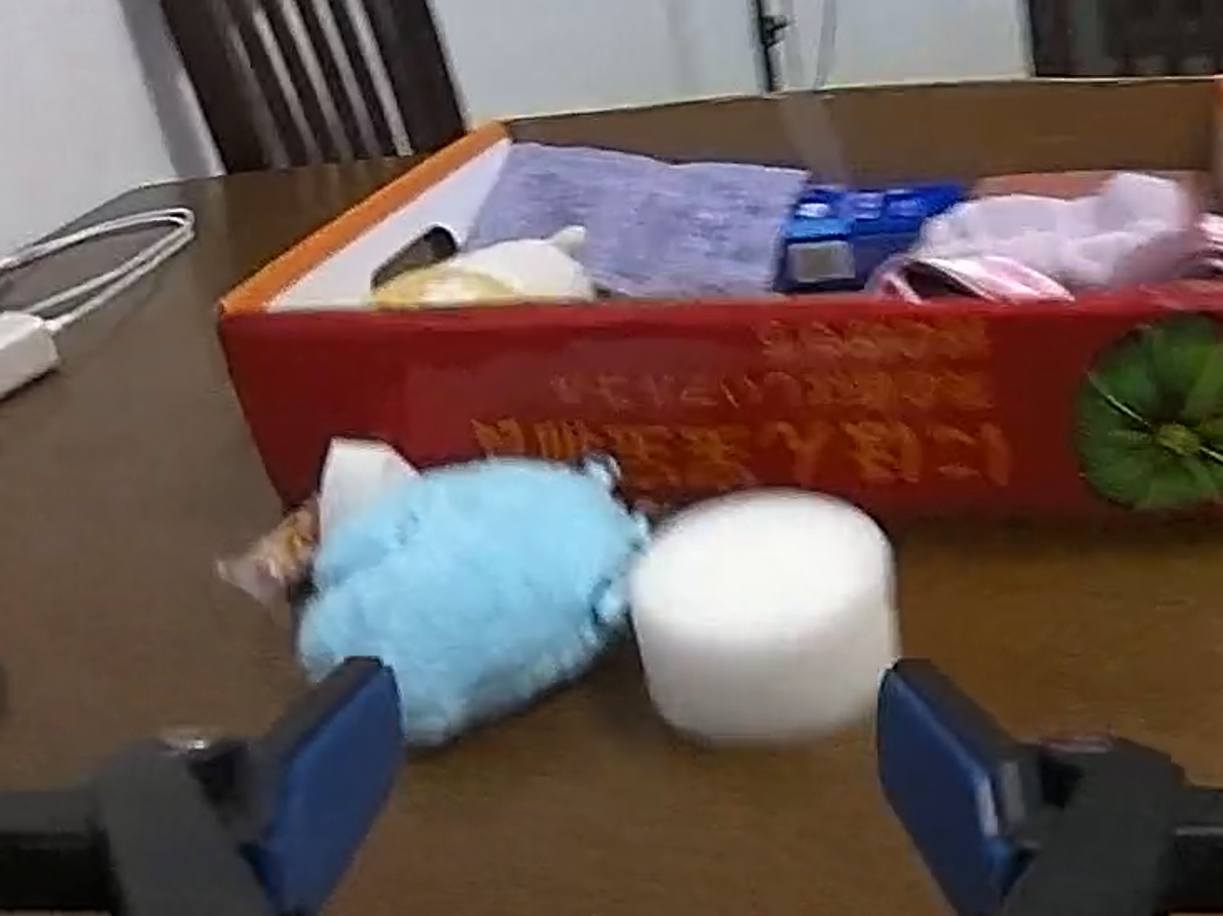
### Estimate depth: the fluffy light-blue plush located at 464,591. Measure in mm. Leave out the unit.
288

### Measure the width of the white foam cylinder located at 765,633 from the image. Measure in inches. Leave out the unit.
2.3

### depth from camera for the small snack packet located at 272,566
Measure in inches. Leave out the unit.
13.7

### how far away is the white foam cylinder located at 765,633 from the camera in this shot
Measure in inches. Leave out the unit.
10.0

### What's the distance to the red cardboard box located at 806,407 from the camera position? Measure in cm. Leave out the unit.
32.1

